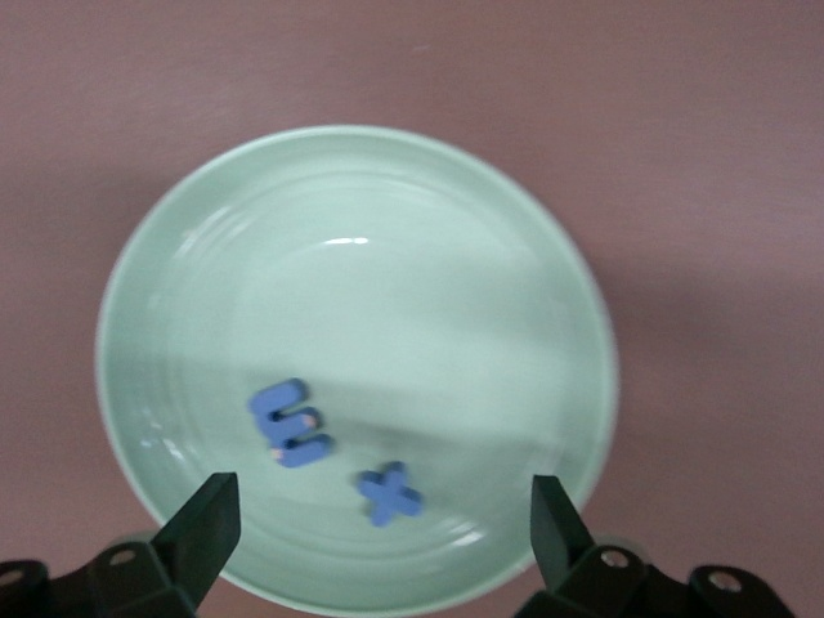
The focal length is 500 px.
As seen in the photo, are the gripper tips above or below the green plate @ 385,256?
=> below
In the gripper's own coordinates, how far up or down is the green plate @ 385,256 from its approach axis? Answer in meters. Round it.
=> up by 0.08
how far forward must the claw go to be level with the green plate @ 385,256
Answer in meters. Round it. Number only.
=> 0.04
